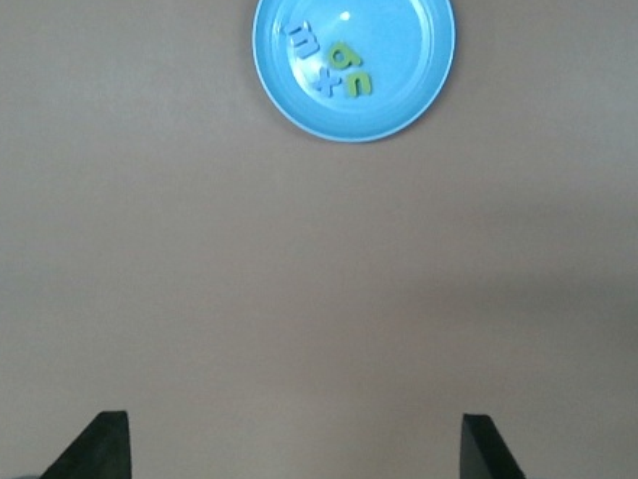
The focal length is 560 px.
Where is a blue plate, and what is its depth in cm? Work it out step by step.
Pixel: (352, 39)
Opposite edges: (253, 36), (454, 36)
Apparent span = 454 - 253 = 201 px
Real span: about 19.9 cm
Depth = focal length * real span / apparent span = 560 * 19.9 / 201 = 55.4 cm
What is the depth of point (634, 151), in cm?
57.5
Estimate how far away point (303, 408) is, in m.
0.644
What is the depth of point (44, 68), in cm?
59.8
